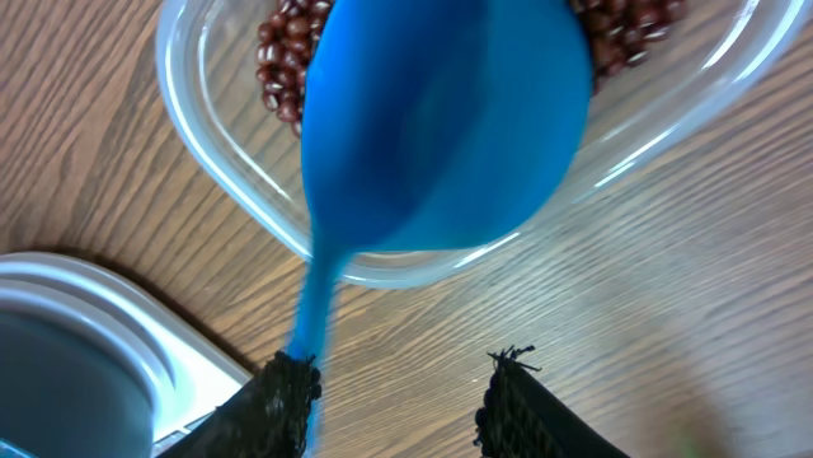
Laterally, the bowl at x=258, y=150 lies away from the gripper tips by 72 millimeters left.
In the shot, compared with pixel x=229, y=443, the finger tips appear higher.
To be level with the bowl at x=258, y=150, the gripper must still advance 128 millimeters.
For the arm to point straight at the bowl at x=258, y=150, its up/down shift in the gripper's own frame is 21 millimeters up.
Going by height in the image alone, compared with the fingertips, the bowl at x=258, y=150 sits higher.
